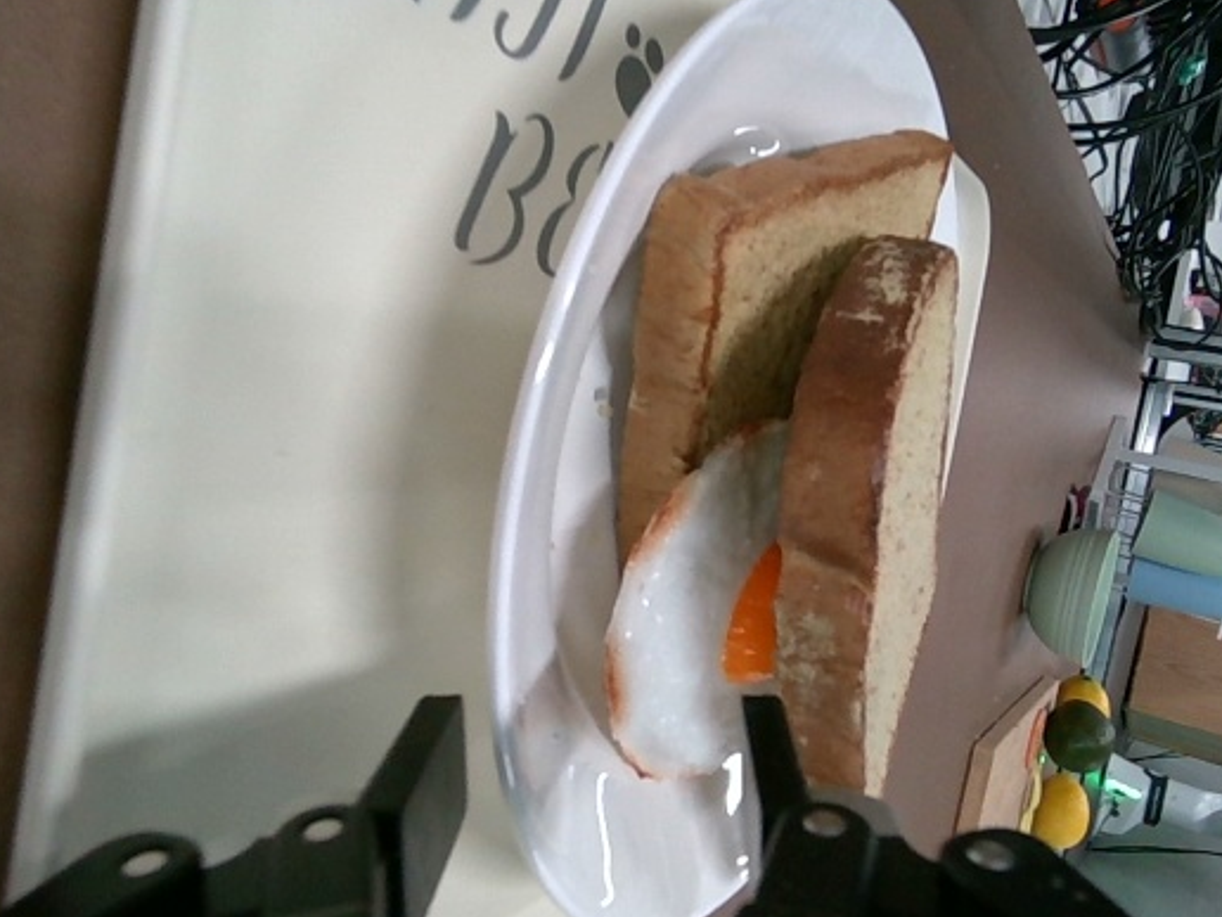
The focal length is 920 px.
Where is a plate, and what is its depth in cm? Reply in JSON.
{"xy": [811, 60], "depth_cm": 20.6}
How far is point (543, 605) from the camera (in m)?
0.152
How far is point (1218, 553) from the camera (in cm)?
98.6
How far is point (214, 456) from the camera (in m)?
0.129
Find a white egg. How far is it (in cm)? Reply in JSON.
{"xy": [676, 707], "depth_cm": 19.5}
